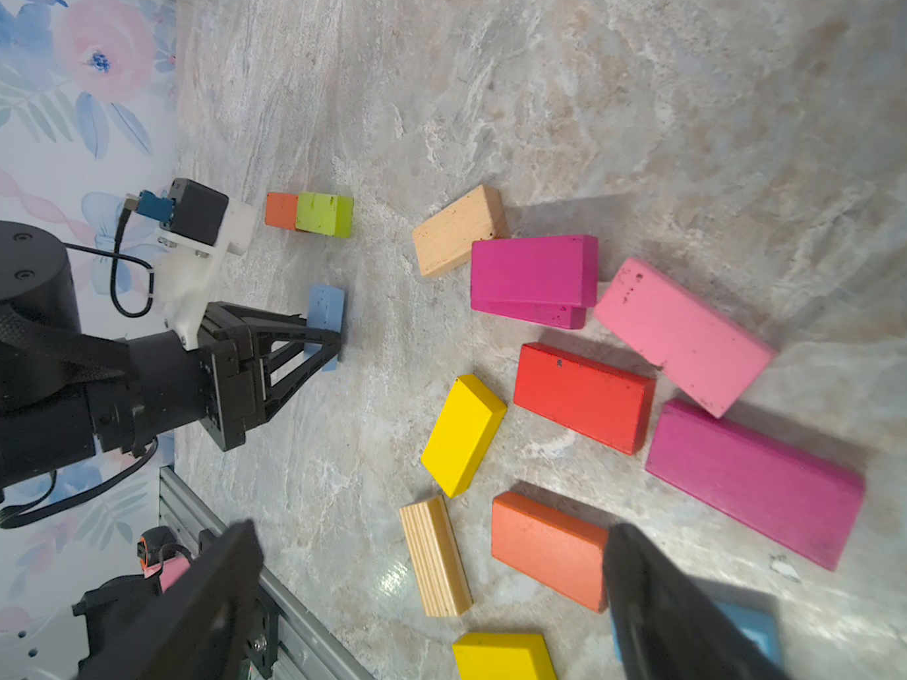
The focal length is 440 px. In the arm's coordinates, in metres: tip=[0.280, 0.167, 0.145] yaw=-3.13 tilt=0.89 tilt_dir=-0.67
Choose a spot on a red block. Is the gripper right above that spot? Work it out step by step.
Red block: at (588, 396)
Going straight down, the gripper lands at: (647, 440)
Error right in the picture ≈ -0.026 m
Error up in the picture ≈ 0.013 m
Picture right, in the arm's axes = (cos(yaw), sin(yaw)) = (cos(-3.13), sin(-3.13)) = (-1.000, -0.012)
Picture up, in the arm's axes = (-sin(yaw), cos(yaw)) = (0.012, -1.000)
Move = error right × picture right + error up × picture up = -0.026 × (-1.000, -0.012) + 0.013 × (0.012, -1.000) = (0.026, -0.013) m
Goal = tip + move = (0.280, 0.167) + (0.026, -0.013) = (0.306, 0.154) m
Distance to move = √(0.026² + (-0.013)²) = 0.029 m
Lined up (within 0.02 m)? 0.029 ≥ 0.02, so no
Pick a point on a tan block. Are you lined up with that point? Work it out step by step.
Tan block: at (474, 220)
Going straight down, the gripper lands at: (647, 440)
Error right in the picture ≈ -0.090 m
Error up in the picture ≈ 0.097 m
Picture right, in the arm's axes = (cos(yaw), sin(yaw)) = (cos(-3.13), sin(-3.13)) = (-1.000, -0.012)
Picture up, in the arm's axes = (-sin(yaw), cos(yaw)) = (0.012, -1.000)
Move = error right × picture right + error up × picture up = -0.090 × (-1.000, -0.012) + 0.097 × (0.012, -1.000) = (0.091, -0.096) m
Goal = tip + move = (0.280, 0.167) + (0.091, -0.096) = (0.371, 0.071) m
Distance to move = √(0.091² + (-0.096)²) = 0.132 m
Lined up (within 0.02 m)? 0.132 ≥ 0.02, so no
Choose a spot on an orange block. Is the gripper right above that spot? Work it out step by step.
Orange block: at (548, 544)
Going straight down, the gripper lands at: (647, 440)
Error right in the picture ≈ -0.048 m
Error up in the picture ≈ -0.055 m
Picture right, in the arm's axes = (cos(yaw), sin(yaw)) = (cos(-3.13), sin(-3.13)) = (-1.000, -0.012)
Picture up, in the arm's axes = (-sin(yaw), cos(yaw)) = (0.012, -1.000)
Move = error right × picture right + error up × picture up = -0.048 × (-1.000, -0.012) + (-0.055) × (0.012, -1.000) = (0.047, 0.056) m
Goal = tip + move = (0.280, 0.167) + (0.047, 0.056) = (0.327, 0.223) m
Distance to move = √(0.047² + 0.056²) = 0.073 m
Lined up (within 0.02 m)? 0.073 ≥ 0.02, so no
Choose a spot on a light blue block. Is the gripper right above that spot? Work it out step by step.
Light blue block: at (324, 297)
Going straight down, the gripper lands at: (647, 440)
Error right in the picture ≈ -0.246 m
Error up in the picture ≈ 0.062 m
Picture right, in the arm's axes = (cos(yaw), sin(yaw)) = (cos(-3.13), sin(-3.13)) = (-1.000, -0.012)
Picture up, in the arm's axes = (-sin(yaw), cos(yaw)) = (0.012, -1.000)
Move = error right × picture right + error up × picture up = -0.246 × (-1.000, -0.012) + 0.062 × (0.012, -1.000) = (0.247, -0.059) m
Goal = tip + move = (0.280, 0.167) + (0.247, -0.059) = (0.527, 0.108) m
Distance to move = √(0.247² + (-0.059)²) = 0.254 m
Lined up (within 0.02 m)? 0.254 ≥ 0.02, so no
